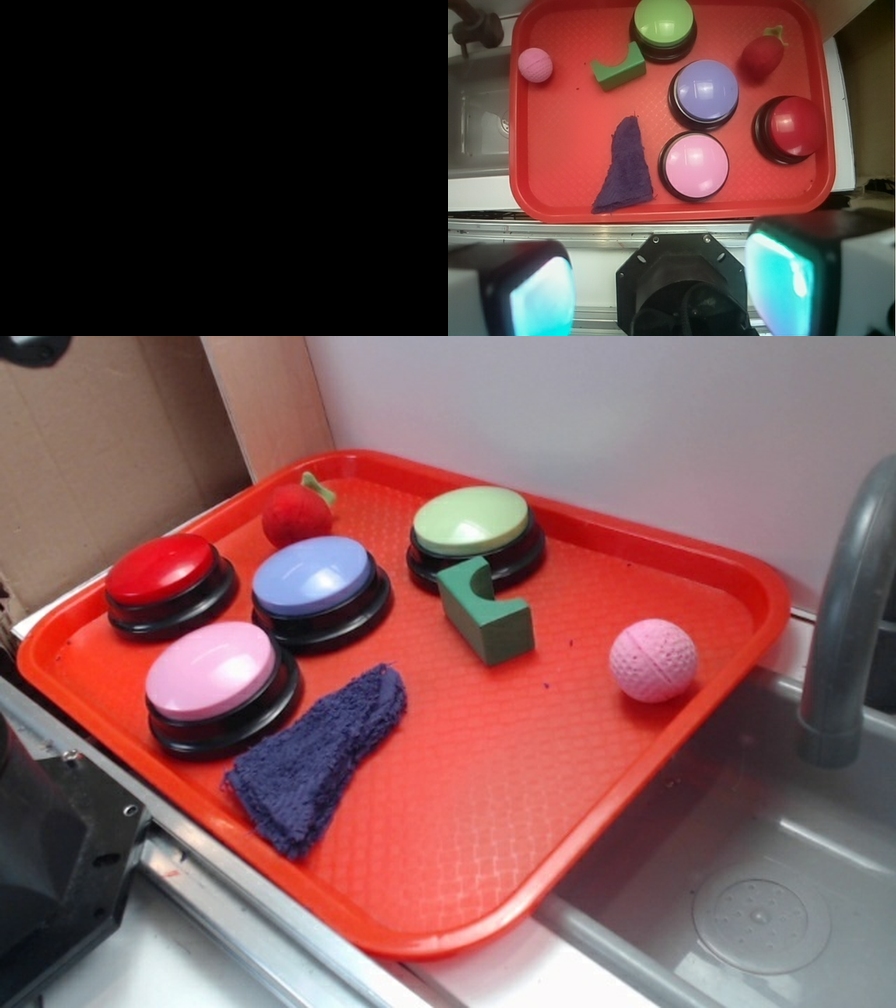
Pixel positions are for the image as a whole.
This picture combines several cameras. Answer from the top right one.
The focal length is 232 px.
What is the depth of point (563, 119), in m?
0.298
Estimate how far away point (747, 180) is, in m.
0.294
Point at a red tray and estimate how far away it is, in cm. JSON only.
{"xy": [567, 153], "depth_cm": 29.5}
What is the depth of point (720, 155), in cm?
26.3
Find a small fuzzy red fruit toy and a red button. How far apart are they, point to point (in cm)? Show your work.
Small fuzzy red fruit toy: pixel (760, 56), depth ≈ 25.7 cm
Red button: pixel (791, 128), depth ≈ 26.2 cm
Gap in the image plane ≈ 9.0 cm
Depth gap = 26.2 − 25.7 = 0.5 cm
Total distance = √(gap in the image plane² + depth gap²) = √(9.0² + 0.5²) = 9.0 cm
